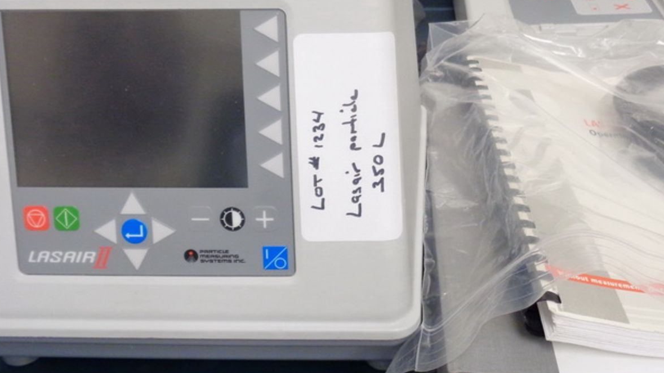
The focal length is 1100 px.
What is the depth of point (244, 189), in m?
0.56
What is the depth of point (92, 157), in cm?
56.2
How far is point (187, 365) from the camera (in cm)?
62.3
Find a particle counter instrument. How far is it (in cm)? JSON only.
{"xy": [164, 106], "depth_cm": 55.4}
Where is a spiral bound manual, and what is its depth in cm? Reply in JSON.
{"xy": [511, 196], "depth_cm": 63.4}
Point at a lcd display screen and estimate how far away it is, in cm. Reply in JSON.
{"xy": [125, 97], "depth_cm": 55.4}
